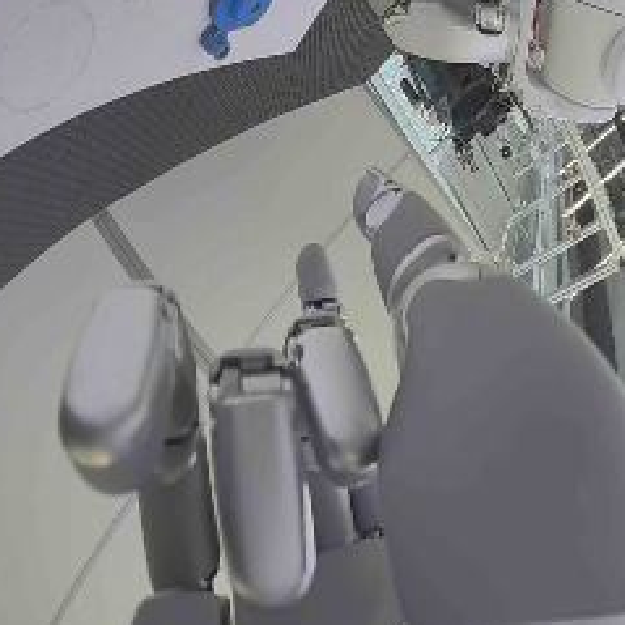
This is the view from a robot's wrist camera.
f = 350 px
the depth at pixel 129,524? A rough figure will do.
About 1000 millimetres.

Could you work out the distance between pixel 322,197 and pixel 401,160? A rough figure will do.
About 428 millimetres.

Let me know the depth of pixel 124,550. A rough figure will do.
About 982 millimetres.

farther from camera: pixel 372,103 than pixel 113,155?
Yes.

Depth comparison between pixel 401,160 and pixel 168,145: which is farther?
Pixel 401,160.

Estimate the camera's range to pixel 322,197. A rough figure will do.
About 1299 millimetres.

